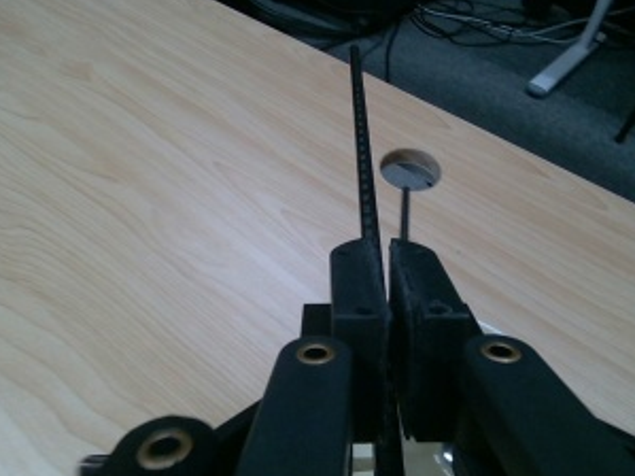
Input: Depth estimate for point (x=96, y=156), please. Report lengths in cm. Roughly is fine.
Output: 38 cm
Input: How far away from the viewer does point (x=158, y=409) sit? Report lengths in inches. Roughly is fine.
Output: 10 in
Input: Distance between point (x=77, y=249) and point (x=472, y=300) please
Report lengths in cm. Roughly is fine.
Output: 27 cm
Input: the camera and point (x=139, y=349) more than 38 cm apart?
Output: no
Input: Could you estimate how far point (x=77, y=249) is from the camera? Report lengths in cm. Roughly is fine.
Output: 32 cm
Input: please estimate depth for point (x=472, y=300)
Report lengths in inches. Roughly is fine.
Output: 12 in
